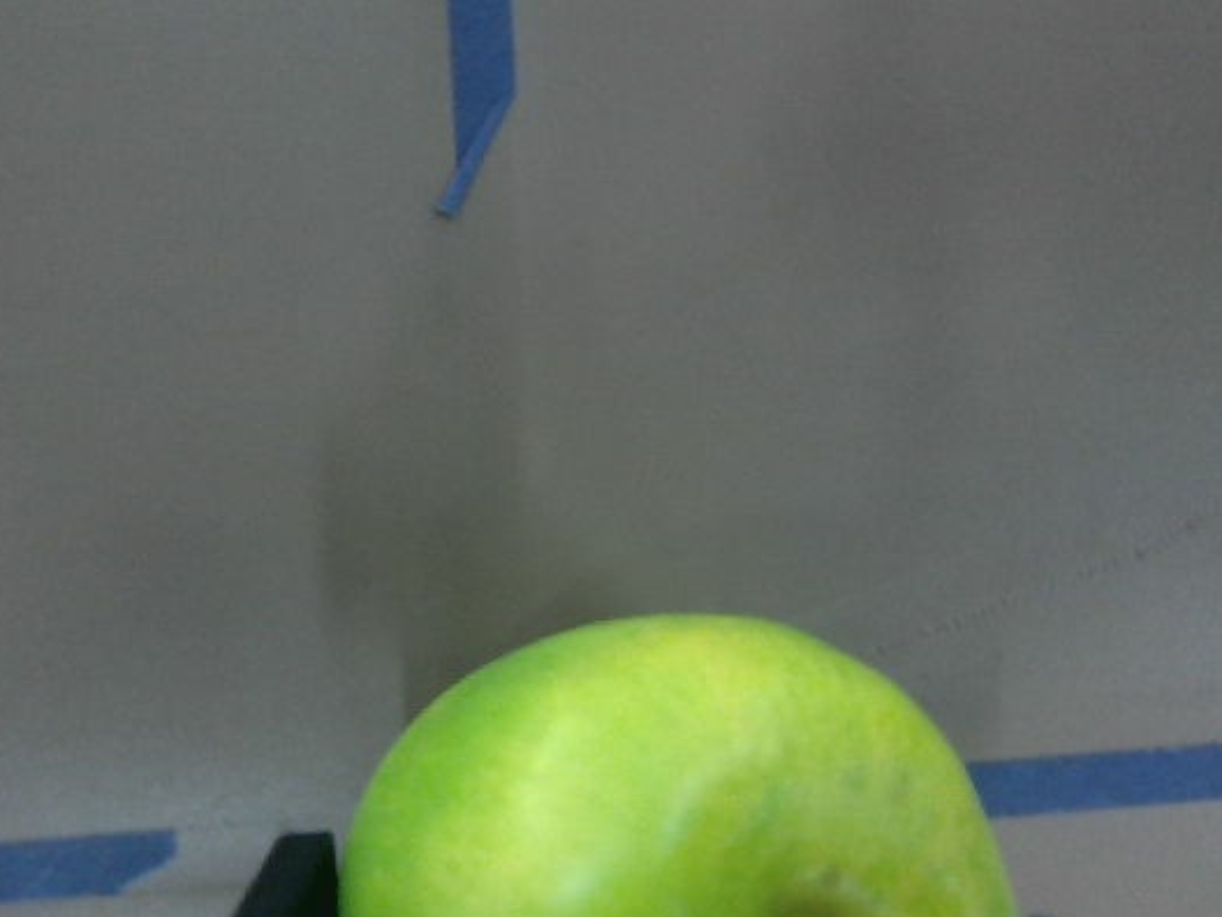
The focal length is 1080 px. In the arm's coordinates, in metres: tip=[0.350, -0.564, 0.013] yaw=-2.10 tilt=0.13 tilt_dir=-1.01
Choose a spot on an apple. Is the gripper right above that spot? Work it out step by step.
Apple: at (670, 832)
Where the gripper would land: (660, 848)
Error right in the picture ~ -0.003 m
Error up in the picture ~ 0.015 m
Picture right, in the arm's axes = (cos(yaw), sin(yaw)) = (cos(-2.10), sin(-2.10)) = (-0.505, -0.863)
Picture up, in the arm's axes = (-sin(yaw), cos(yaw)) = (0.863, -0.505)
Move = error right * picture right + error up * picture up = -0.003 * (-0.505, -0.863) + 0.015 * (0.863, -0.505) = (0.014, -0.005) m
Target = tip + move = (0.350, -0.564) + (0.014, -0.005) = (0.364, -0.569) m
Distance to move = sqrt(0.014**2 + (-0.005)**2) = 0.015 m
Lined up (within 0.02 m)? 0.015 < 0.02, so yes
